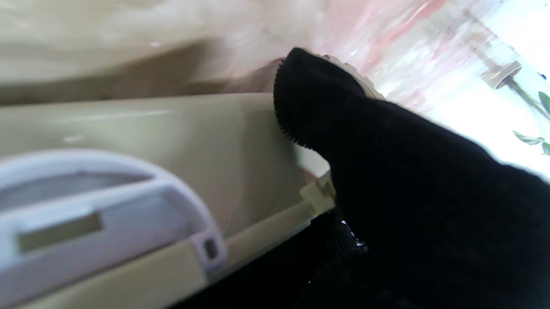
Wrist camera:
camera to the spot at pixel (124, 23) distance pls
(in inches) Its depth is about 3 in.
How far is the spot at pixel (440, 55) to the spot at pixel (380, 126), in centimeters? About 29 cm apart.
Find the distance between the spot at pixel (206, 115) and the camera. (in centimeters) Looks like 9 cm.
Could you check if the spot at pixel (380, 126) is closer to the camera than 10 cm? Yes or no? yes
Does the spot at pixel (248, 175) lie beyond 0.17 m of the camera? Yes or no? no
